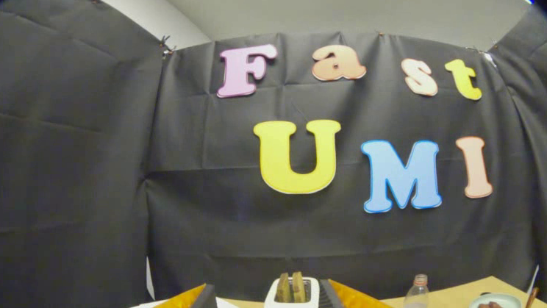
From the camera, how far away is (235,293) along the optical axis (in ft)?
2.662

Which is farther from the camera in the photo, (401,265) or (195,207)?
(195,207)

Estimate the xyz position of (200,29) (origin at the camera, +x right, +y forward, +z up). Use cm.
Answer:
(-99.4, 279.8, 205.4)

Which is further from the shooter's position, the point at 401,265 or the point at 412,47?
the point at 412,47

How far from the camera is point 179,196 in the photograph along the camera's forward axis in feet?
3.168

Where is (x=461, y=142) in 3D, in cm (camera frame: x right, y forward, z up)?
(84.6, 80.8, 9.7)

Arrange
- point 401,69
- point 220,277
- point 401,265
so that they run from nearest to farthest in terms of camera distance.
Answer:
point 401,265 < point 220,277 < point 401,69

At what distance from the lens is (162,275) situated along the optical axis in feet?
2.846

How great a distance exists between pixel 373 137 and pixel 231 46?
3.102 ft

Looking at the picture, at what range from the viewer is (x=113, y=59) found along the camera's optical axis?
34.85 inches

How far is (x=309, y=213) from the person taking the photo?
2.805ft

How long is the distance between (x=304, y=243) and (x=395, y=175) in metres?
0.471

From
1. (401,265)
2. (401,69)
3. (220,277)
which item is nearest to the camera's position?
(401,265)

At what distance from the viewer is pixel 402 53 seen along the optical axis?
3.151ft

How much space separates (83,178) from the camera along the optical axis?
70.5 centimetres

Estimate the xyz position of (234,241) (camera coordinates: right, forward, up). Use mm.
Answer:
(-157, 868, -396)

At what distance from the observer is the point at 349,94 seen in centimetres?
95.2

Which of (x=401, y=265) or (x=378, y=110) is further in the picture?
(x=378, y=110)

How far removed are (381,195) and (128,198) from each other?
109.9cm

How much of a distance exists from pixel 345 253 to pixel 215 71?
46.18 inches

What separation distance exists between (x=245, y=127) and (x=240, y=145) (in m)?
0.094

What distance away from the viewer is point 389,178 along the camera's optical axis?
2.758 feet

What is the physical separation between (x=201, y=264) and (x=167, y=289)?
27.5 cm
